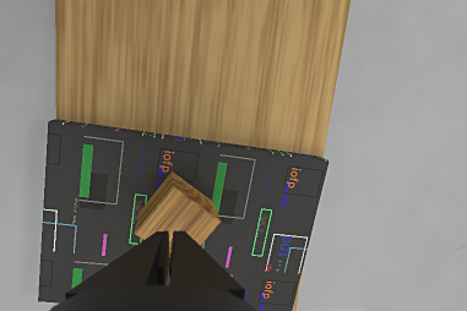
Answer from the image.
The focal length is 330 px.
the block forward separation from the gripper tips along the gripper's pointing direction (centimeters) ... 6
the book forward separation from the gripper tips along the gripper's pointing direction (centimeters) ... 9
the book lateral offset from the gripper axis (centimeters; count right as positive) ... -3
